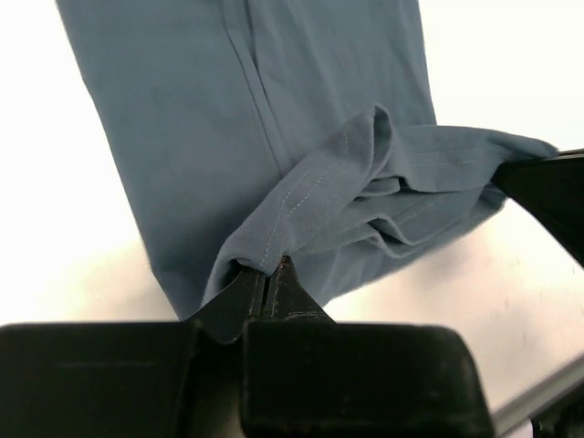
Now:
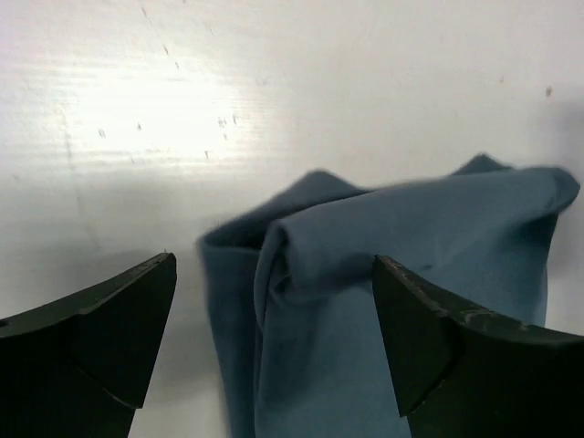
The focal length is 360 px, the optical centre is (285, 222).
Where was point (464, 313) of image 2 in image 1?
on the gripper
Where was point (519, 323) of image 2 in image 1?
on the gripper
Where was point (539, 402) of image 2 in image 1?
on the gripper
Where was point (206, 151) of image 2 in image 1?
out of view
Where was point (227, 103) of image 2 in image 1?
out of view
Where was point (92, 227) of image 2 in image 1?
out of view
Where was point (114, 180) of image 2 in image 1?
out of view
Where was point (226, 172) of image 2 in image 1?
out of view
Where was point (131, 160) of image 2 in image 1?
out of view
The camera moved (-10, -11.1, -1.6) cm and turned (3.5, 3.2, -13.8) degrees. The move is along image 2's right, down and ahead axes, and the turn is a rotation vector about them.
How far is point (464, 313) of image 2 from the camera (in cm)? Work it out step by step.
Same point in image 1: it moves with the camera, so can't triangulate
Depth by eye ≈ 8.5 cm
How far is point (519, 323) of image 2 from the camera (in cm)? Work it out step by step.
Same point in image 1: it moves with the camera, so can't triangulate
Depth by eye ≈ 7.6 cm
